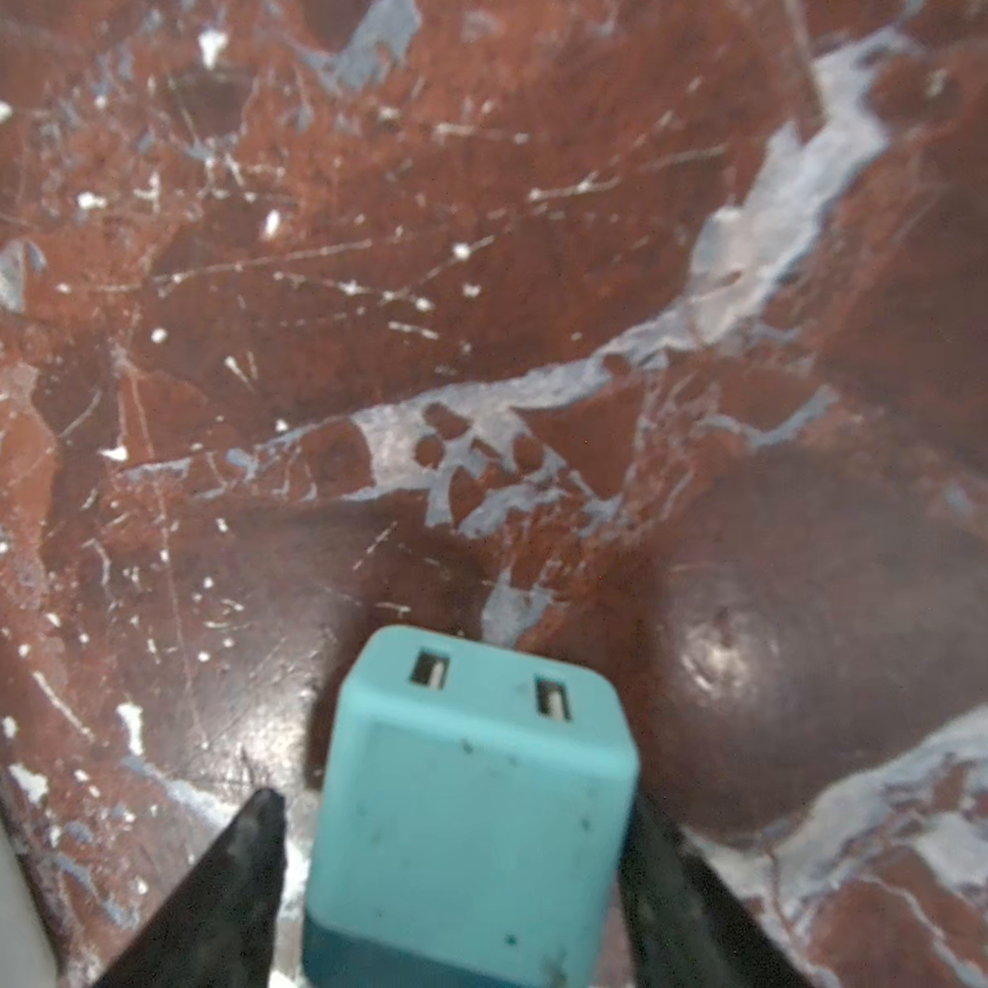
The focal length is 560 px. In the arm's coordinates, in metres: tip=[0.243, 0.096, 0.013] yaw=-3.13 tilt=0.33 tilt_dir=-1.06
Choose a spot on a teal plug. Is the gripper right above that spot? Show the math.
Teal plug: at (477, 752)
Where the gripper would land: (436, 815)
Offset right in the picture ≈ 0.008 m
Offset up in the picture ≈ 0.024 m
Picture right, in the arm's axes = (cos(yaw), sin(yaw)) = (cos(-3.13), sin(-3.13)) = (-1.000, -0.012)
Picture up, in the arm's axes = (-sin(yaw), cos(yaw)) = (0.012, -1.000)
Move = offset right × picture right + offset up × picture up = 0.008 × (-1.000, -0.012) + 0.024 × (0.012, -1.000) = (-0.008, -0.024) m
Goal = tip + move = (0.243, 0.096) + (-0.008, -0.024) = (0.235, 0.072) m
Distance to move = √((-0.008)² + (-0.024)²) = 0.025 m
Lined up (within 0.02 m)? 0.025 ≥ 0.02, so no
